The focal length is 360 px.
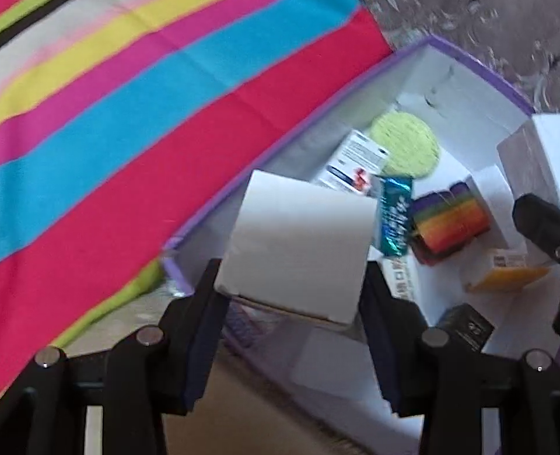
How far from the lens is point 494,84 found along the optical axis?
0.899 ft

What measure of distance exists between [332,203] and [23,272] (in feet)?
0.628

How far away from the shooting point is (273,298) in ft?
0.310

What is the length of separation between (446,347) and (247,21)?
0.971ft

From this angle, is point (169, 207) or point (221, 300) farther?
point (169, 207)

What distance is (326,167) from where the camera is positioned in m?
0.301

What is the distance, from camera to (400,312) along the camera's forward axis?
91 millimetres

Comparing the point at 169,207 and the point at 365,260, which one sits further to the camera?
the point at 169,207

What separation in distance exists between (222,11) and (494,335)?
15.82 inches

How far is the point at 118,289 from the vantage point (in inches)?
7.24

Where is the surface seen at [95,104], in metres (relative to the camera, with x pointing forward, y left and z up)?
(0.230, 0.138, 0.086)

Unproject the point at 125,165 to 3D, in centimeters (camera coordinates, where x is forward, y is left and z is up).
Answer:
(21.3, 10.0, 3.7)

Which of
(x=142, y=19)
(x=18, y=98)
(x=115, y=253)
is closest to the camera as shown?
(x=115, y=253)

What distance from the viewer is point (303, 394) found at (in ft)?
0.856

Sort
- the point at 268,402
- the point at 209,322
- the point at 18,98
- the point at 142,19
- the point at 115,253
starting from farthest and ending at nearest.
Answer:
the point at 142,19 > the point at 18,98 > the point at 115,253 > the point at 268,402 > the point at 209,322

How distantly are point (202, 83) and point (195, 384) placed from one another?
0.726ft

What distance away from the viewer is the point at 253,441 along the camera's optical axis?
149mm

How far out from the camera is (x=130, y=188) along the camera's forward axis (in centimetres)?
20.8

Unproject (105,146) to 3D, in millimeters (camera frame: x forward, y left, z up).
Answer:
(217, 118, 51)

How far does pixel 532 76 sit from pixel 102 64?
0.929 metres

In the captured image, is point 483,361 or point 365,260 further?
point 365,260

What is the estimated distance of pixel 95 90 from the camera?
23.5 cm

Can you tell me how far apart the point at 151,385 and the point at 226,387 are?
10.0cm
